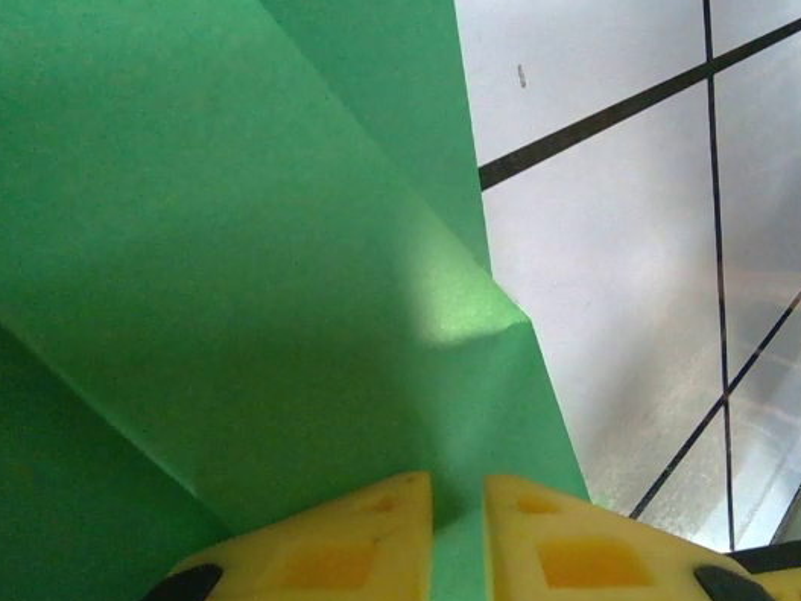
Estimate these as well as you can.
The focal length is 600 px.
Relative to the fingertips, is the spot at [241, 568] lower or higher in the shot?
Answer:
lower
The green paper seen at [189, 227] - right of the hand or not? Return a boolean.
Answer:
false
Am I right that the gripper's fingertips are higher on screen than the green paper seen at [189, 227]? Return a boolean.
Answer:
false
